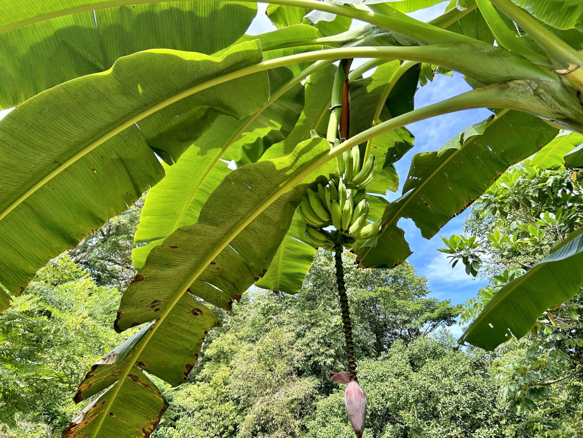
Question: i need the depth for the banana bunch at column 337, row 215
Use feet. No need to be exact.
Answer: The depth of the banana bunch at column 337, row 215 is 6 ft.

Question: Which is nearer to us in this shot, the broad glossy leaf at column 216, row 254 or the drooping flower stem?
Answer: Of the broad glossy leaf at column 216, row 254 and the drooping flower stem, nearest the camera position is the drooping flower stem.

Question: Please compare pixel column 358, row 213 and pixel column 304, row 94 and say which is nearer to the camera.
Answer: Between pixel column 304, row 94 and pixel column 358, row 213, the nearer to the camera turns out to be pixel column 358, row 213.

